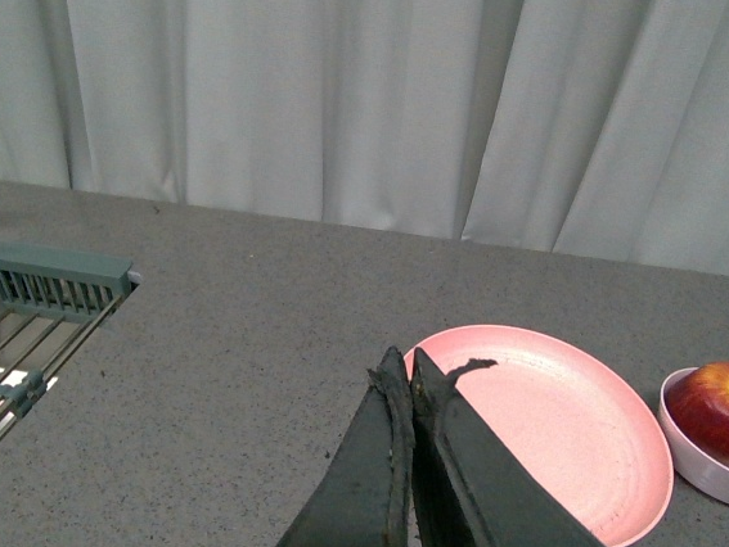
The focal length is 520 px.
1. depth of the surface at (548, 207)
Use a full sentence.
The depth of the surface at (548, 207) is 27.1 in.
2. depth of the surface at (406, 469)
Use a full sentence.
The depth of the surface at (406, 469) is 2.9 in.
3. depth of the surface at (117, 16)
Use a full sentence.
The depth of the surface at (117, 16) is 24.1 in.
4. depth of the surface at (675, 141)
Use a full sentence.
The depth of the surface at (675, 141) is 24.4 in.
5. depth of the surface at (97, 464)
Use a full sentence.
The depth of the surface at (97, 464) is 15.5 in.
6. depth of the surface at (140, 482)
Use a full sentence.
The depth of the surface at (140, 482) is 15.1 in.
